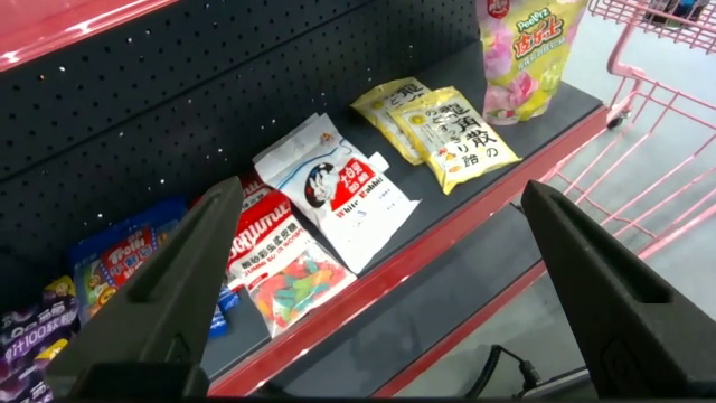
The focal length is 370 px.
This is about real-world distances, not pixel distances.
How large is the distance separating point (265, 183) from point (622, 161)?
3.589 ft

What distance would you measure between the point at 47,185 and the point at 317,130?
365 mm

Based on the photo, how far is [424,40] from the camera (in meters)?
0.685

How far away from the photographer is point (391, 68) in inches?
26.80

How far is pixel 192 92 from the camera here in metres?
0.508

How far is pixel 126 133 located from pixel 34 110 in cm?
9.5

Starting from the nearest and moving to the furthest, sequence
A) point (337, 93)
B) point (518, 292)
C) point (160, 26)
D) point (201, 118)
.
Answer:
point (160, 26)
point (201, 118)
point (337, 93)
point (518, 292)

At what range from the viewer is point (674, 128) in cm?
115.6

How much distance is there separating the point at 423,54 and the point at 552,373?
2.526 ft

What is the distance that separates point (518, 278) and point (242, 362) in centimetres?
68.5

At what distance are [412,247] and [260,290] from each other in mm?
210

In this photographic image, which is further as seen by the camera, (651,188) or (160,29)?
(651,188)

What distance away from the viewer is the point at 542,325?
0.910m

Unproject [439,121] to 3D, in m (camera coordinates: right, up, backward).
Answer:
(0.132, 0.144, -0.596)

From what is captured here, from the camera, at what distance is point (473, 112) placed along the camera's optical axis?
60.9 cm

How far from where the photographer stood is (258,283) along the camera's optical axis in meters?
0.469

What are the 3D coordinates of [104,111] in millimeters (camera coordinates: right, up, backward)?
(-321, 126, -461)

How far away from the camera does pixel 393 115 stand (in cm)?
61.5

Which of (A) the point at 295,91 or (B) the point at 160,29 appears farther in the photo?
(A) the point at 295,91

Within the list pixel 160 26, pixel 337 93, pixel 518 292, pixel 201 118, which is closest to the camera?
pixel 160 26

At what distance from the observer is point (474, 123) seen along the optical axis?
23.13 inches

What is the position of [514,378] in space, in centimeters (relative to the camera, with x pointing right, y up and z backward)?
(36.3, -39.2, -85.2)

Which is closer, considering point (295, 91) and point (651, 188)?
point (295, 91)
